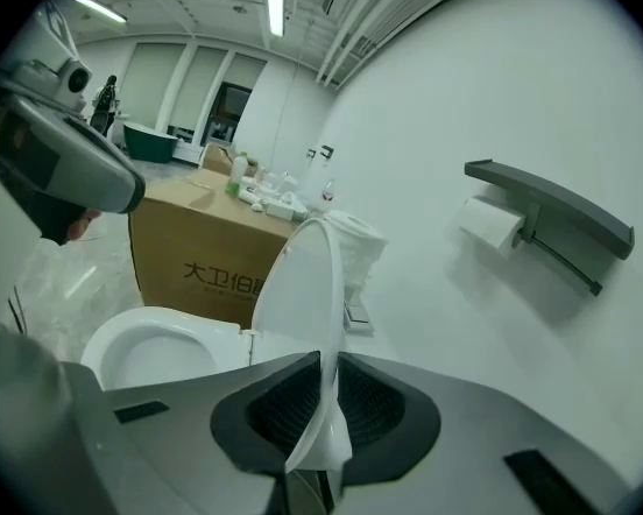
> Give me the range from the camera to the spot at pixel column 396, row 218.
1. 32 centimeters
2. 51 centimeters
2
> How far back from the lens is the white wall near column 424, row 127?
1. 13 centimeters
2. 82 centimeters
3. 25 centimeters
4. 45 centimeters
4
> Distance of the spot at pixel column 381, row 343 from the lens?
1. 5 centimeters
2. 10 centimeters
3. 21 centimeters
3
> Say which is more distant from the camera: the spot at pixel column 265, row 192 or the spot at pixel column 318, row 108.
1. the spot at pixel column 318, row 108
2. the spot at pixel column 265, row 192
1
